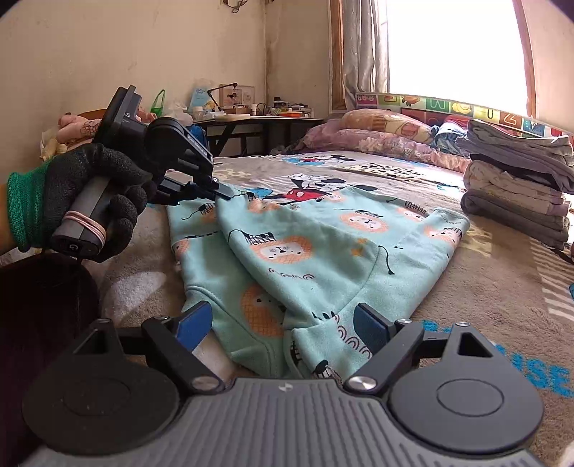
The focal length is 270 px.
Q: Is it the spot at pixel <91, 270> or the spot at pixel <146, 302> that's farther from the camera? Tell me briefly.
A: I think the spot at pixel <91, 270>.
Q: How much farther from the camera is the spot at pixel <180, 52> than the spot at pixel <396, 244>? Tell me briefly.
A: The gap is 128.0 centimeters.
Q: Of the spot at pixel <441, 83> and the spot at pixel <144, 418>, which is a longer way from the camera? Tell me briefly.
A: The spot at pixel <441, 83>, by depth.
